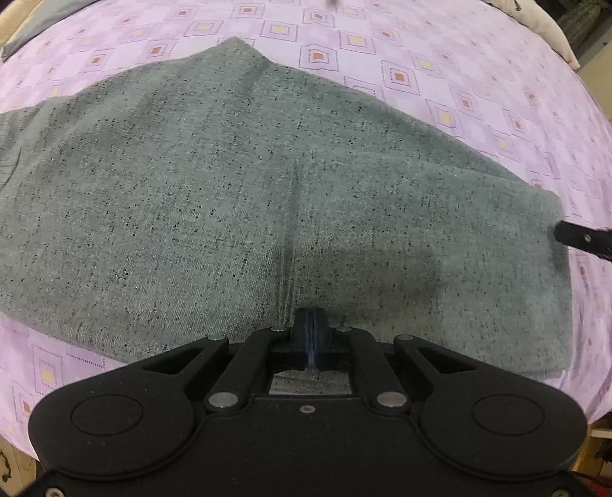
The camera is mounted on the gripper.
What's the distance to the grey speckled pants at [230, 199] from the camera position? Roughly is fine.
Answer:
around 14 cm
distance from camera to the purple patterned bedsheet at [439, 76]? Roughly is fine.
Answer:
around 21 cm
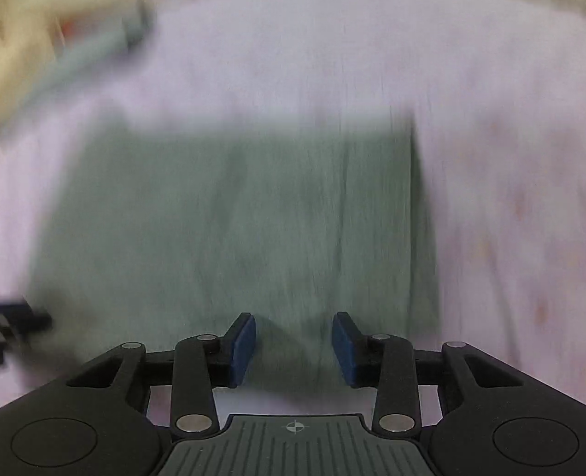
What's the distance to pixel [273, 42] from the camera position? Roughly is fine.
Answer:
around 37 cm
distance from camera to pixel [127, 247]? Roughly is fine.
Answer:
around 23 cm
